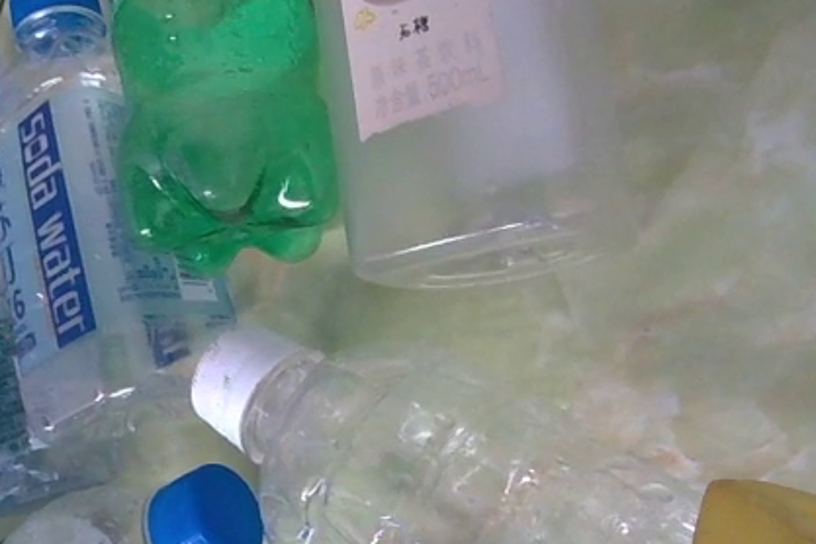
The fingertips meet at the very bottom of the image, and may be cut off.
How far must you still advance to be level with the white-capped bottle at (453, 505)? 1.7 inches.
Does the end effector need a leftward or rightward shift to align with the white-capped bottle at (453, 505)? Right.
